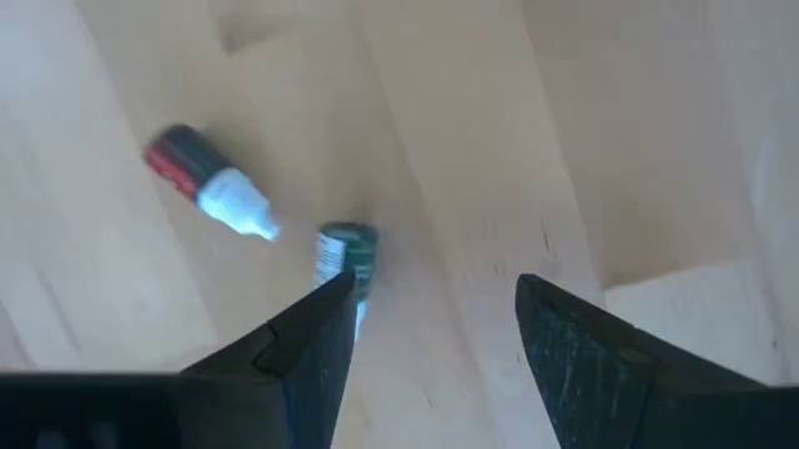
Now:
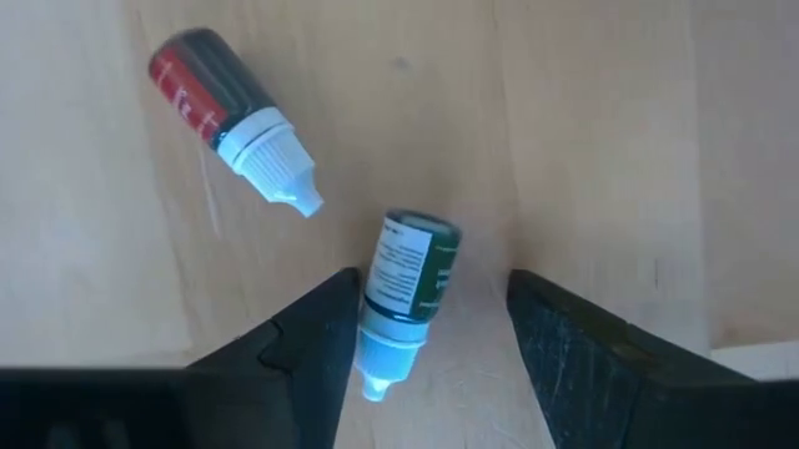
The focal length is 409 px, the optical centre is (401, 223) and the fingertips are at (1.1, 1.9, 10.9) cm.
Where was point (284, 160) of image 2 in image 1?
[245, 203]
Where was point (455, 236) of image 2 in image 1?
[368, 238]
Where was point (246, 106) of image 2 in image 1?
[210, 171]
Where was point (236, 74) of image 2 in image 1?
[201, 151]
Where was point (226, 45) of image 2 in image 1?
[194, 131]
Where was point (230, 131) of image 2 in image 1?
[203, 191]
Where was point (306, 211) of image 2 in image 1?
[268, 236]
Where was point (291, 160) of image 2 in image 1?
[250, 202]
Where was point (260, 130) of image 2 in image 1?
[223, 186]
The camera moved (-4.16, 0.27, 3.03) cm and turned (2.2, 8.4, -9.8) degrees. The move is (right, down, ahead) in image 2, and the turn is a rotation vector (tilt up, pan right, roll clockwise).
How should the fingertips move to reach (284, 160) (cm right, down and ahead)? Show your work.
Match in image 1: (245, 203)
Lens distortion: small
Corrected for the turn = (245, 203) rotated by (-2.2, -8.4, 9.8) degrees = (177, 184)
Disparity in x = 177 − 284 = -107 px
Pixels from centre = 177 − 401 = -224 px
Depth = (focal length × move right − pixels from centre × move ahead) ÷ disparity = (409 × (-4.16) − (-224) × 3.03) ÷ (-107) = (-1701.44 − (-678.72)) ÷ (-107) = -1022.72 ÷ (-107) = 9.6 cm
Right of the camera = (x − centre x) × depth ÷ focal length = (284 − 401) × 9.6 ÷ 409 = -2.7 cm
Down from the camera = (y − centre y) × depth ÷ focal length = (160 − 223) × 9.6 ÷ 409 = -1.5 cm
Offset = (right, down, depth) − fingertips = (-2.7, -1.5, 9.6) − (1.1, 1.9, 10.9) = (-3.8, -3.4, -1.3) cm
If I closed now, would that point be between the fingertips? no
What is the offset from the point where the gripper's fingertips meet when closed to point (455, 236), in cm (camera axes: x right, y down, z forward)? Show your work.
Match in image 1: (368, 238)
Lens distortion: small
Corrected for the turn = (368, 238) rotated by (-2.2, -8.4, 9.8) degrees = (303, 243)
Disparity in x = 303 − 455 = -152 px
Pixels from centre = 303 − 401 = -98 px
Depth = (focal length × move right − pixels from centre × move ahead) ÷ disparity = (409 × (-4.16) − (-98) × 3.03) ÷ (-152) = (-1701.44 − (-296.94)) ÷ (-152) = -1404.5 ÷ (-152) = 9.2 cm
Right of the camera = (x − centre x) × depth ÷ focal length = (455 − 401) × 9.2 ÷ 409 = 1.2 cm
Down from the camera = (y − centre y) × depth ÷ focal length = (236 − 223) × 9.2 ÷ 409 = 0.3 cm
Offset = (right, down, depth) − fingertips = (1.2, 0.3, 9.2) − (1.1, 1.9, 10.9) = (0.1, -1.6, -1.7) cm
If I closed now, would that point be between the fingertips? no
